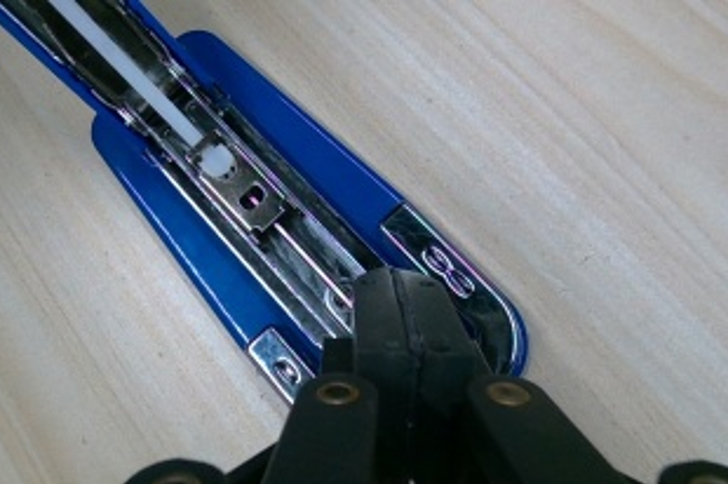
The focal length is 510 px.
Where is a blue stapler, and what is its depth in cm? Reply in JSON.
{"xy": [275, 217], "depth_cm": 13.0}
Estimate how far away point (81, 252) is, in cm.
15.1
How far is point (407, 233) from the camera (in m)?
0.127
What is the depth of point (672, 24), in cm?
13.7
